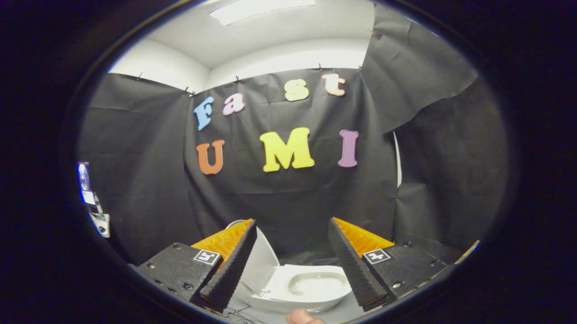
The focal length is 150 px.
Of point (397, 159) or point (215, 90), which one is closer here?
point (397, 159)

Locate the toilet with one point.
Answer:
(311, 288)

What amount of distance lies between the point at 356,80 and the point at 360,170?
867mm

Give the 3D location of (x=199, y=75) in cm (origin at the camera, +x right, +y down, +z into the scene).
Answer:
(-134.1, -148.1, 135.3)

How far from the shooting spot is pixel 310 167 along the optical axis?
1066 millimetres

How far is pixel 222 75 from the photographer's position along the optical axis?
137.1cm

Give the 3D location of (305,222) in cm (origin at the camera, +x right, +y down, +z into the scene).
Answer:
(10.8, 54.2, 110.1)

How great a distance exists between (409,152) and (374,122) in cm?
37.0

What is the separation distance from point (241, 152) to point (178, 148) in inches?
27.98

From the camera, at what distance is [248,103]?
109.1cm

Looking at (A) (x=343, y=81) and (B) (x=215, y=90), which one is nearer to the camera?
(A) (x=343, y=81)

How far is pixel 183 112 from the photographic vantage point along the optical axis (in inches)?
43.96

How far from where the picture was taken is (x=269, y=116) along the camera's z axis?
3.489ft

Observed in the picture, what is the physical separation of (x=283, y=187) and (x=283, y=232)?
18.53 inches

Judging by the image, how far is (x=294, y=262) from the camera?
108.0 cm

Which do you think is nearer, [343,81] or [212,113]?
[343,81]

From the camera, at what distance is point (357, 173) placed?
1.022 m

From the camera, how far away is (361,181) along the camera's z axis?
1015 millimetres
